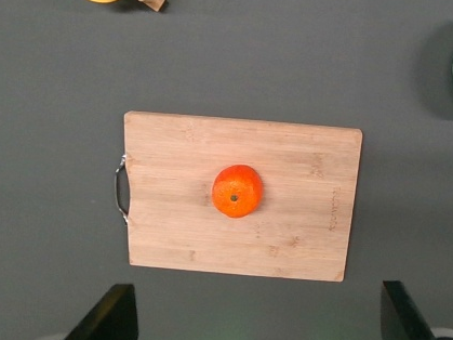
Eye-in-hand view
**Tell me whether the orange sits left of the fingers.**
Yes

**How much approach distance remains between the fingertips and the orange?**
38.1 cm

